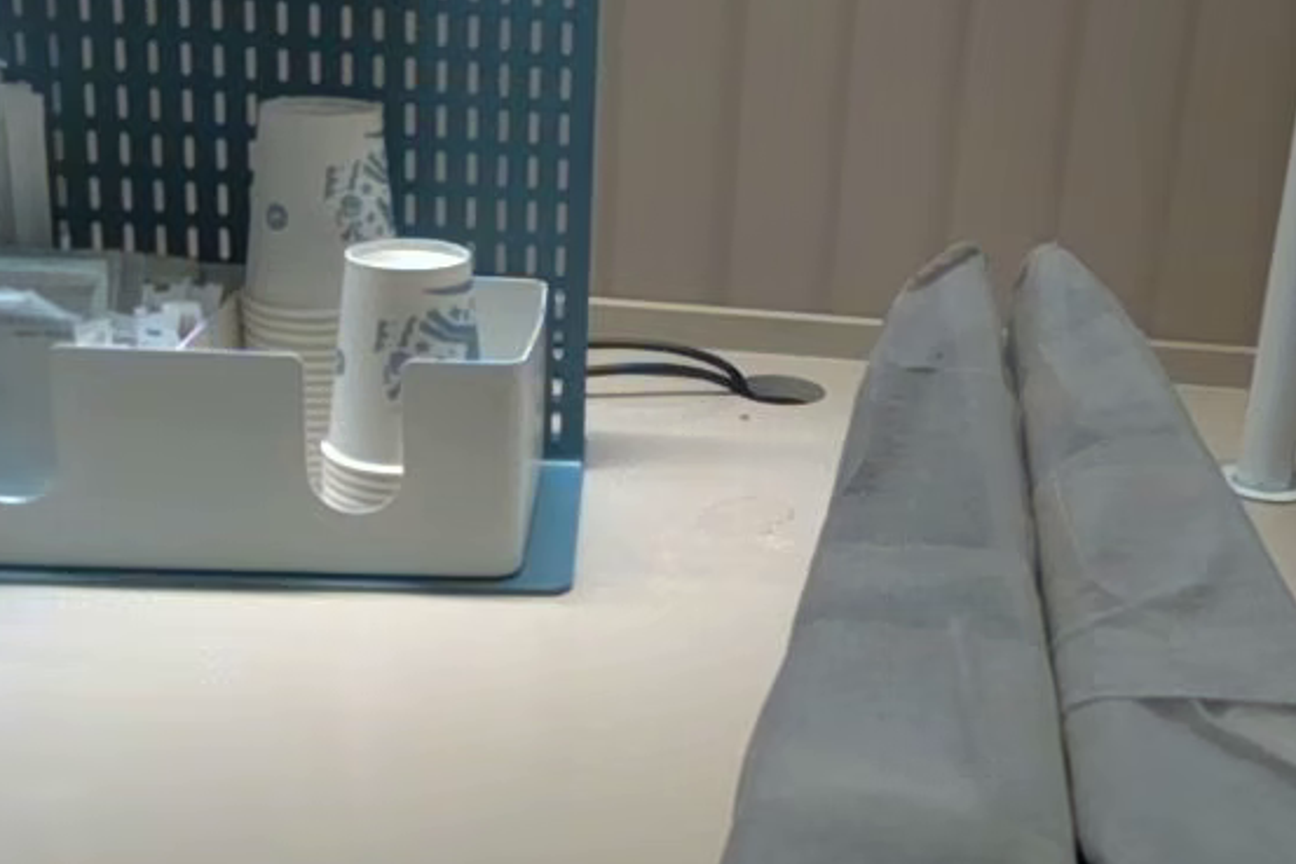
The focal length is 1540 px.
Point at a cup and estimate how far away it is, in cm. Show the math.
Location: (406, 298)
Opposite edges: (396, 465), (417, 239)
Span in the image = sqrt((417 - 396)**2 + (465 - 239)**2) = 227 px
Real span ~ 9.7 cm
Distance from the camera = focal length * real span / span in the image = 1540 * 9.7 / 227 = 65.8 cm
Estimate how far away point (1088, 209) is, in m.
1.043
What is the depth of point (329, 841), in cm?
49.4
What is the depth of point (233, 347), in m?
0.678
